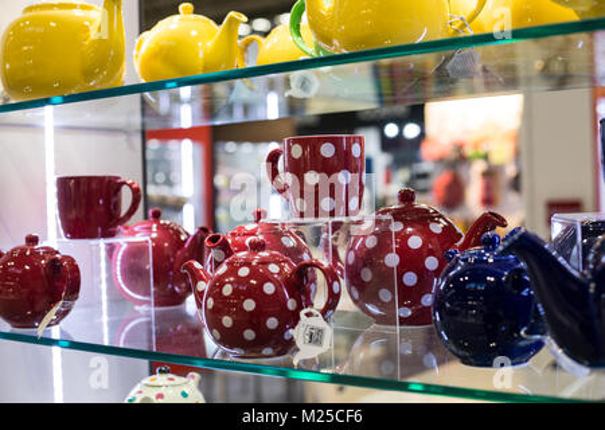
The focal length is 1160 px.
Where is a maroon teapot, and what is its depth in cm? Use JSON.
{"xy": [405, 260], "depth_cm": 132.9}
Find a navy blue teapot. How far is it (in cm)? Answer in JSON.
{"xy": [487, 308], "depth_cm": 116.0}
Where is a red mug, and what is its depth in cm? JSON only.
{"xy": [320, 175], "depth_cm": 135.4}
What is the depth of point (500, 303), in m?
1.157
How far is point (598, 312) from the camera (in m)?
1.068
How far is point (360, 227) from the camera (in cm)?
136.1
